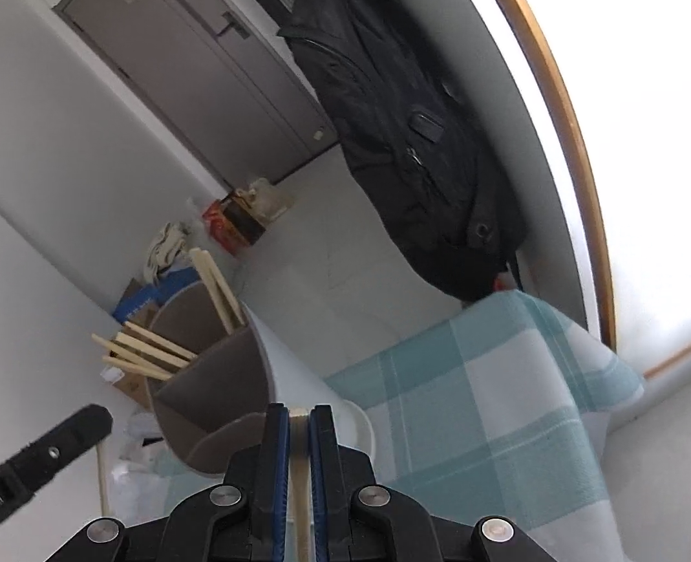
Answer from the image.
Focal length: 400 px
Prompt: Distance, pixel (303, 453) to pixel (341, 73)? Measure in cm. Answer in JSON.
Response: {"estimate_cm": 34.7}

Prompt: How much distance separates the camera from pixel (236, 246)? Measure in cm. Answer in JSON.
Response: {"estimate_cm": 203.4}

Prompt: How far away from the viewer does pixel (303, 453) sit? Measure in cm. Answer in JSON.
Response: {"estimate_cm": 11.8}

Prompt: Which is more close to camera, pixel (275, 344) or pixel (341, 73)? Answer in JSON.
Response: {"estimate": "pixel (275, 344)"}

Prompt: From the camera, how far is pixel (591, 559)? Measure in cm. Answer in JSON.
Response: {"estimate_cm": 15.0}

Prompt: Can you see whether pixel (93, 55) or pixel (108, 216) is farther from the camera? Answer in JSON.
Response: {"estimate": "pixel (93, 55)"}

